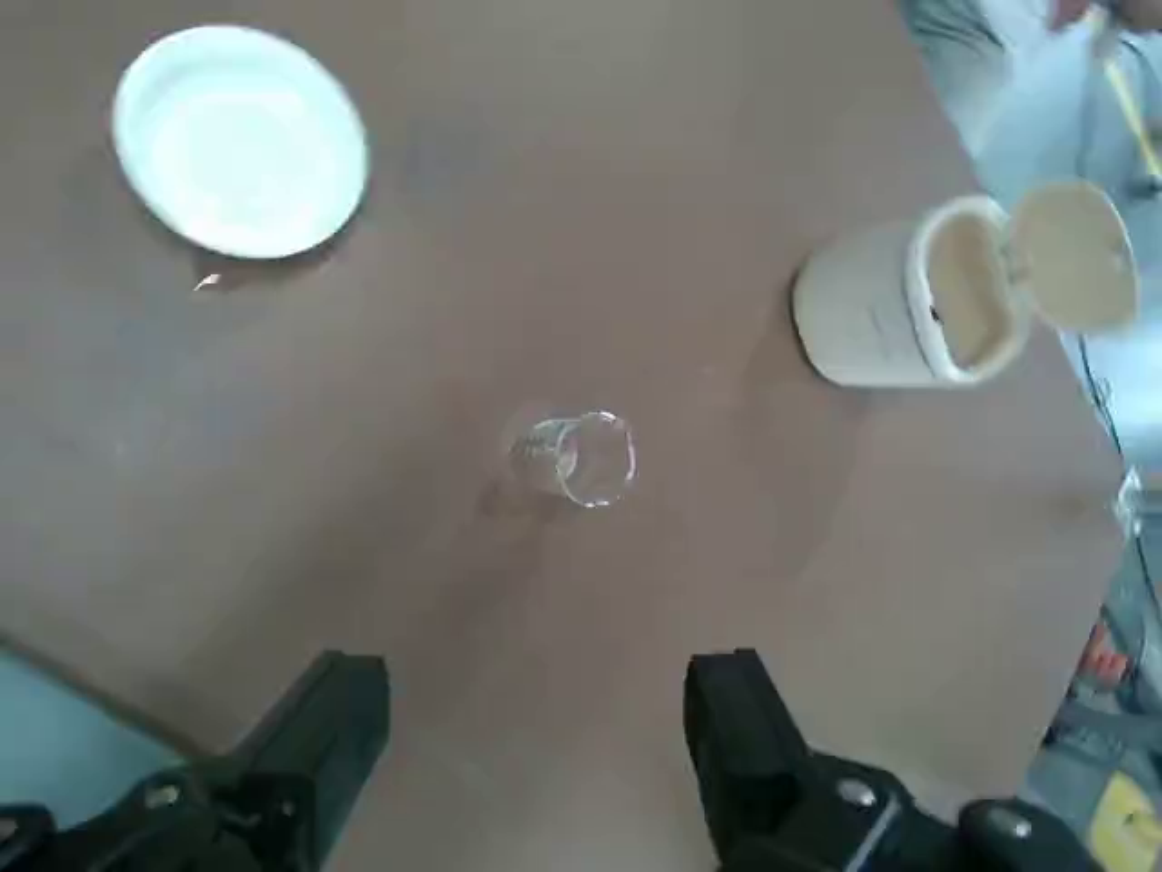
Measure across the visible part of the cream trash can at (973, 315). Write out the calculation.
Physical size ≈ 13.2 cm
Edge pixels: (937, 209), (993, 374)
Size in the image = √((993 - 937)² + (374 - 209)²) = 174 px
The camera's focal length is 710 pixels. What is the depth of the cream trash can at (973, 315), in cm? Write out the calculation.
Depth = focal length · physical size / size in the image = 710 · 13.2 / 174 = 53.9 cm
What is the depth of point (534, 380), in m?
0.497
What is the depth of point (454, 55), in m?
0.468
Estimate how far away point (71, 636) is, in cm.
37.1
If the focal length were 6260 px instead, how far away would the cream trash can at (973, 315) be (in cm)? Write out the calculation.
Depth = focal length · physical size / size in the image = 6260 · 13.2 / 174 = 474.9 cm
